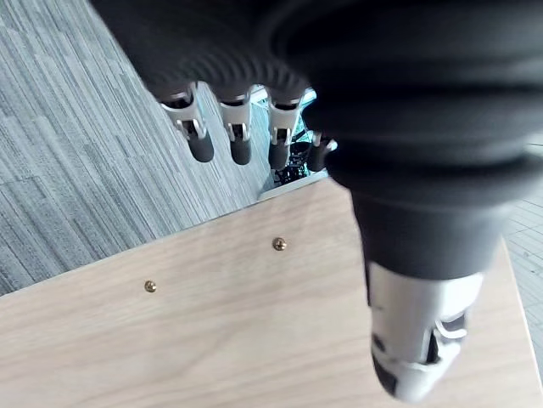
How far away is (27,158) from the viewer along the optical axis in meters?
0.747

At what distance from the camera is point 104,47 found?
131.0 cm

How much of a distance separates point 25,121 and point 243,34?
1.087m

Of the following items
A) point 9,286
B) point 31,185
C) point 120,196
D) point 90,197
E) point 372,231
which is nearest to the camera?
point 372,231

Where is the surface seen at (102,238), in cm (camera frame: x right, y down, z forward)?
(-62.4, 9.9, 90.9)

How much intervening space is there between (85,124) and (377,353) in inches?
50.92

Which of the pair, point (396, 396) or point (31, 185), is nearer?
point (396, 396)

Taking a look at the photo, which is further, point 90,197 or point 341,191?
point 90,197

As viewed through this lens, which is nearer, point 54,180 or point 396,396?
point 396,396

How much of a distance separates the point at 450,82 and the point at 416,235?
26mm

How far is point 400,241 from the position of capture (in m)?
0.049

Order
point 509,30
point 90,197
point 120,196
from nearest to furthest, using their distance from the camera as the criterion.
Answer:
point 509,30, point 90,197, point 120,196

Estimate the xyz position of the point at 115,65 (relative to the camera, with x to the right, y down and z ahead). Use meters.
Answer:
(-0.857, -0.763, 1.355)

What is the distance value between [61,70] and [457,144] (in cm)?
139.1

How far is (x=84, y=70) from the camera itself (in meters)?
1.118

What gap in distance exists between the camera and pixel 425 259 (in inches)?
1.84

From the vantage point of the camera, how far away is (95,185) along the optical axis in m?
0.964

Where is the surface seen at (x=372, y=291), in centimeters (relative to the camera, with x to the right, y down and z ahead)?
(2.1, 1.8, 5.7)

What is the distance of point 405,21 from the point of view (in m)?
0.033

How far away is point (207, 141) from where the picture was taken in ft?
0.595

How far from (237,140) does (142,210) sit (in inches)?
45.58

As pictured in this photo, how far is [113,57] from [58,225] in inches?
41.67

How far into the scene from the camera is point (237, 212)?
6.16 inches
